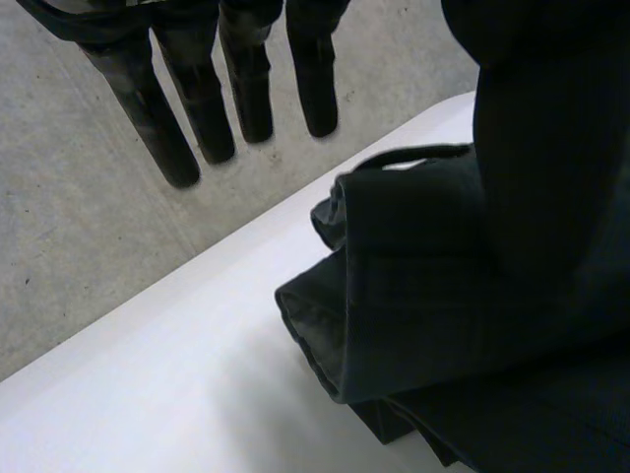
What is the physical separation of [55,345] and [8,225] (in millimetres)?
181

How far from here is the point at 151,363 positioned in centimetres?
38.4

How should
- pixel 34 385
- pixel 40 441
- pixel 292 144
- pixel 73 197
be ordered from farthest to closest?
pixel 292 144 > pixel 73 197 > pixel 34 385 > pixel 40 441

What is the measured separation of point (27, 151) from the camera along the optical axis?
0.52 metres

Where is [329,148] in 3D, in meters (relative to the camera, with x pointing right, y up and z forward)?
(0.026, 0.179, 0.757)

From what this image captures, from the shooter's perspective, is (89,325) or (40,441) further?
(89,325)

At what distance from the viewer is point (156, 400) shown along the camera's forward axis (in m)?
0.32

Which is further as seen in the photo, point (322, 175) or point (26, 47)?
point (322, 175)

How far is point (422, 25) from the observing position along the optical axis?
2.783ft

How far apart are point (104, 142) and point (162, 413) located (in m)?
0.43

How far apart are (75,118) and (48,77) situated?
0.195ft

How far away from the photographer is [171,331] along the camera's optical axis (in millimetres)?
427

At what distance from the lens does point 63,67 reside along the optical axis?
53.3 cm

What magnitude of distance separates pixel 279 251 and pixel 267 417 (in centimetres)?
25.6

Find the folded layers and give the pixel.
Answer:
[423, 286]

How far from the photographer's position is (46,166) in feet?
1.75

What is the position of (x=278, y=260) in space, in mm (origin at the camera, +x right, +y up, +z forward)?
(-45, -25, 461)

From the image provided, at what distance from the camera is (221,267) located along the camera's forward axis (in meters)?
0.54
